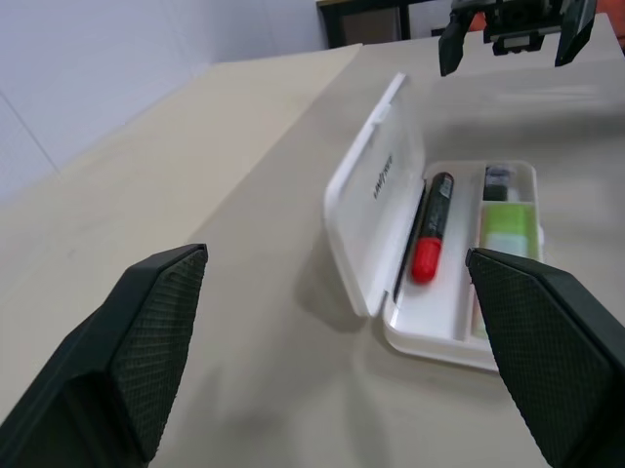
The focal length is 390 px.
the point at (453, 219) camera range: 301 millimetres.
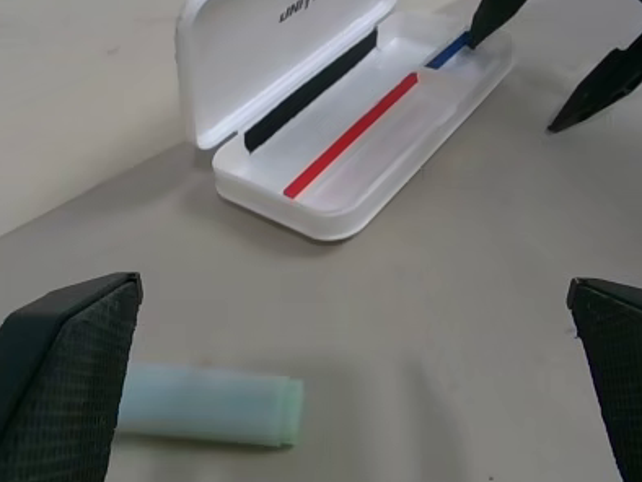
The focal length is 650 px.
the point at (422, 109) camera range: 346 millimetres.
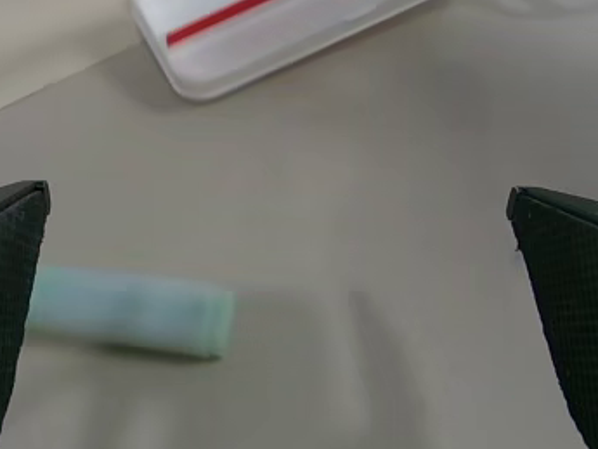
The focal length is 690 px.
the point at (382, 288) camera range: 257 millimetres.
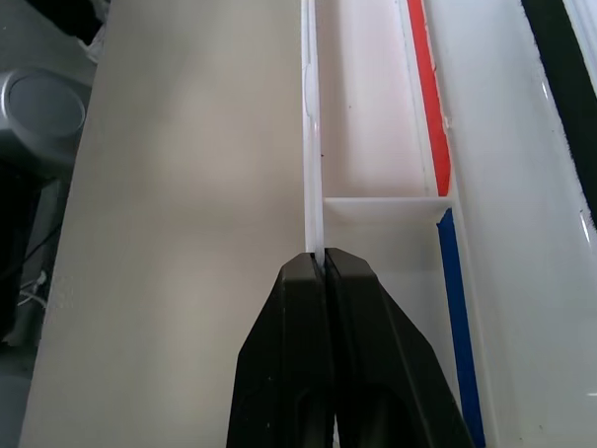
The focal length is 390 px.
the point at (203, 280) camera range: 129 millimetres.
